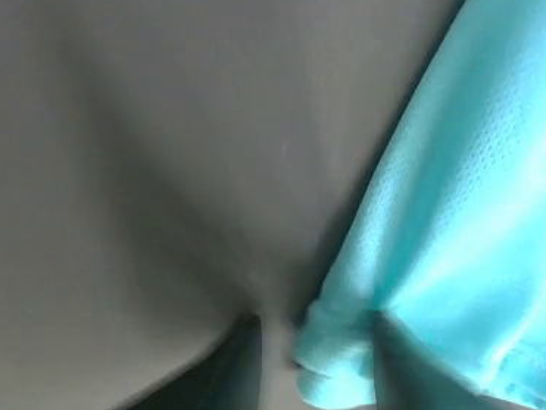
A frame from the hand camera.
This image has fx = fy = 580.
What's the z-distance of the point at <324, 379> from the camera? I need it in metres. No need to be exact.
About 0.15 m.
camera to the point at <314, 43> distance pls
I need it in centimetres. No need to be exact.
About 11 cm.
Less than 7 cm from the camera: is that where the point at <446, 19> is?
No.
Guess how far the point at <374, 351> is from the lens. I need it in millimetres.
About 119 mm.
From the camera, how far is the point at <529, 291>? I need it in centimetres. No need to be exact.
About 15 cm.
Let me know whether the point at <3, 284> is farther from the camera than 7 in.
No.
